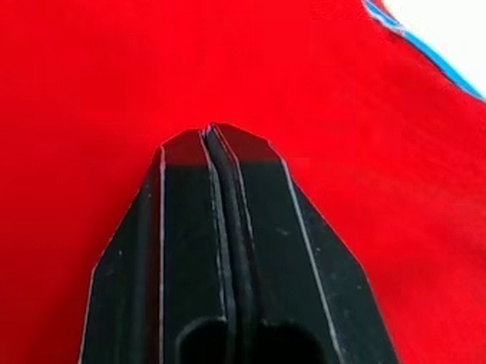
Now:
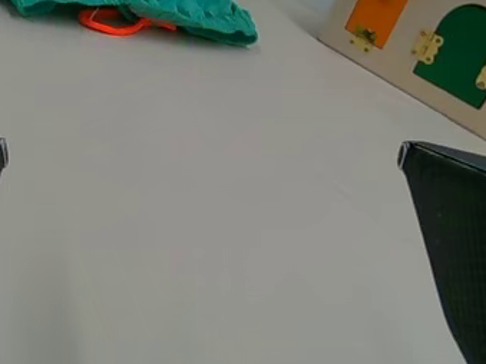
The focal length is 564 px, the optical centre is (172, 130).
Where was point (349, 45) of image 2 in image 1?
out of view
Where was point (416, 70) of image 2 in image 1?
out of view
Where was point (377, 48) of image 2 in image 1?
out of view
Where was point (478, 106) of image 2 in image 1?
out of view
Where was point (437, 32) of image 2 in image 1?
out of view
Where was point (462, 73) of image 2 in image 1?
out of view
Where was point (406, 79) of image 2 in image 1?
out of view
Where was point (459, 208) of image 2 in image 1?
on the gripper
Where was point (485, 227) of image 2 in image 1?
on the gripper
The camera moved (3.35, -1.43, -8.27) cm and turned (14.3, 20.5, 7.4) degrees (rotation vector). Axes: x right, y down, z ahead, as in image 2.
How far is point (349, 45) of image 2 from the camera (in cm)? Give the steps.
Same point in image 1: out of view, so can't triangulate
Estimated depth ~ 58.2 cm
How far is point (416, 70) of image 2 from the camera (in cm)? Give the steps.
Same point in image 1: out of view, so can't triangulate
Estimated depth ~ 53.4 cm
